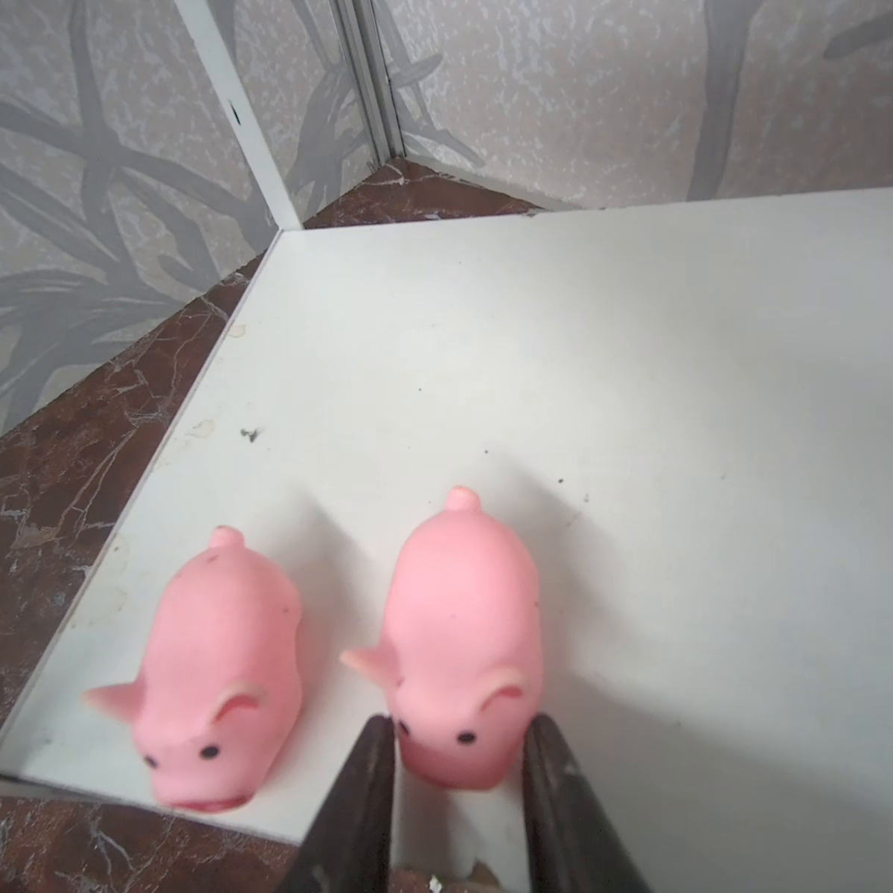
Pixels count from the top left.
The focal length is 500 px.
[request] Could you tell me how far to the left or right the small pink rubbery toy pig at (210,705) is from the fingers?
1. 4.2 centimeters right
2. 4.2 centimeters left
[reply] 2
